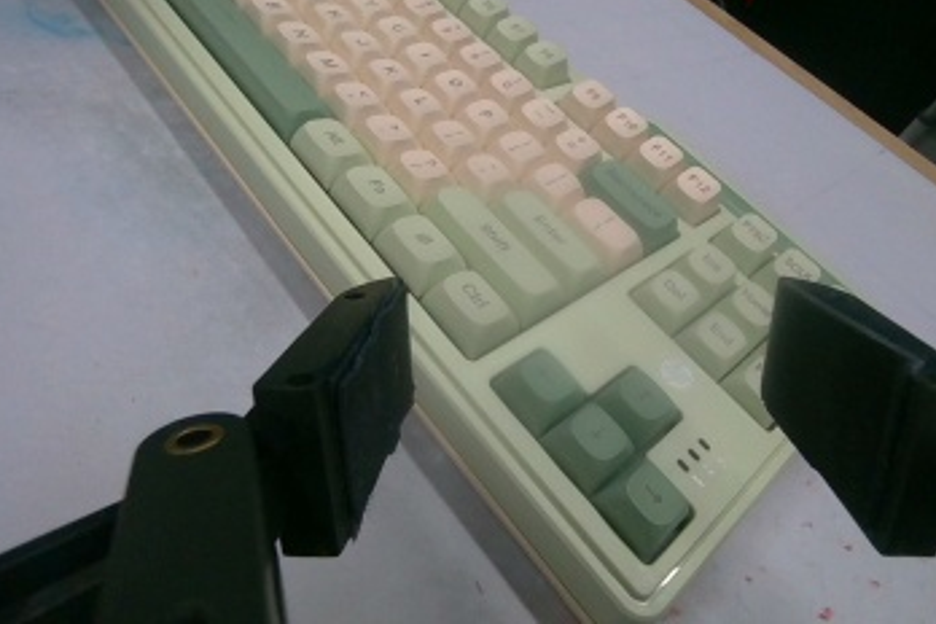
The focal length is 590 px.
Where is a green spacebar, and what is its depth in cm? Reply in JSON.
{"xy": [281, 92], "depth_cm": 18.5}
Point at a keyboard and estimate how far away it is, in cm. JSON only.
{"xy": [445, 165], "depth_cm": 19.2}
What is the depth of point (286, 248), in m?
0.182
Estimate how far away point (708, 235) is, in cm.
21.2
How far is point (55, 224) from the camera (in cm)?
16.2
